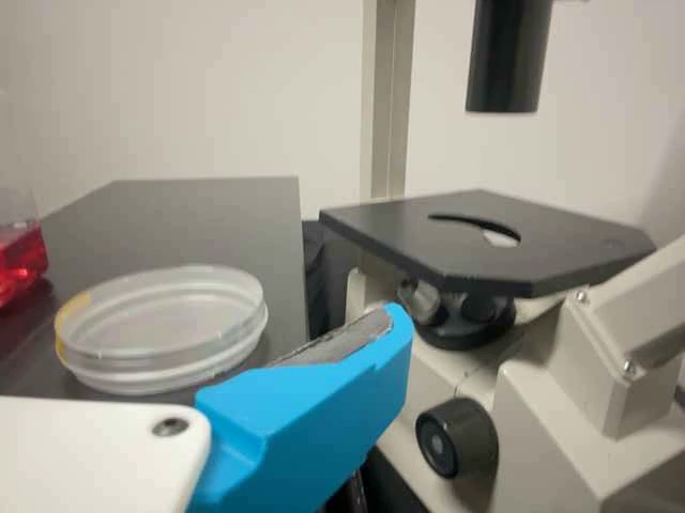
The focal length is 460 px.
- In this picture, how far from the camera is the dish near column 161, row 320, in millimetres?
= 247
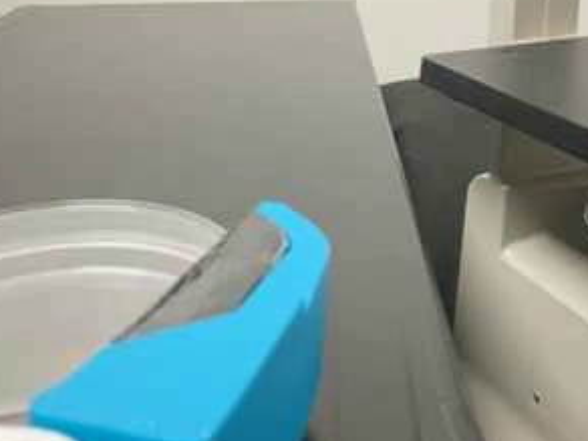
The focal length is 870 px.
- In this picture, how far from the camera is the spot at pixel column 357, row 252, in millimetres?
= 253
